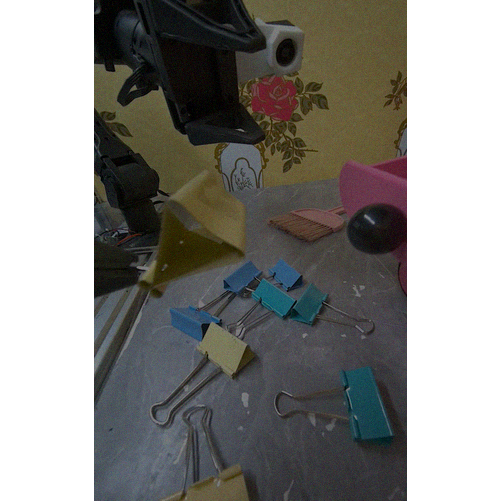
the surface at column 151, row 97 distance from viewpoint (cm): 66.5
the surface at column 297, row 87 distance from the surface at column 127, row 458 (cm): 83.6
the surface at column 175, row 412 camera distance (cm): 18.8
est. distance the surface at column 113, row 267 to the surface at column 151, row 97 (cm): 76.2
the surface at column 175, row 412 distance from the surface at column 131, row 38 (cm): 36.1
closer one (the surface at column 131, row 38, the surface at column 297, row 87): surface at column 131, row 38
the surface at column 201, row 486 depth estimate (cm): 13.8
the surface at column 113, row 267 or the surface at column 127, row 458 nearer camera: surface at column 113, row 267
